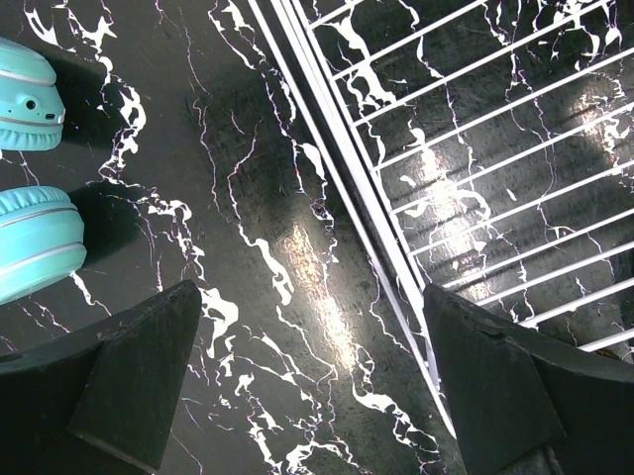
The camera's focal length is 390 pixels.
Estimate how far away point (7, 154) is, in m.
0.268
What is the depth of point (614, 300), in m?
0.269
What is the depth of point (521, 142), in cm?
24.8
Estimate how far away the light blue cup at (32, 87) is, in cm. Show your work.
Actual span ≈ 5.7 cm
Endpoints: (32, 50), (32, 149)
Span in the image = 149 - 50 = 99 px
Depth = focal length × actual span / span in the image = 390 × 5.7 / 99 = 22.5 cm
